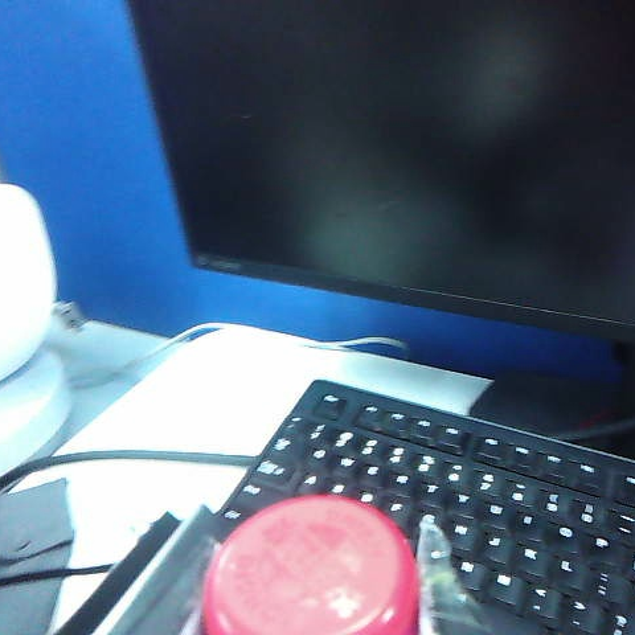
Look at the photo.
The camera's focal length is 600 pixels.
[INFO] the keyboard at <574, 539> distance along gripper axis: 152 mm
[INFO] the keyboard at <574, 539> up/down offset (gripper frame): Down: 188 mm
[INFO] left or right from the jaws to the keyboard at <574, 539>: Right
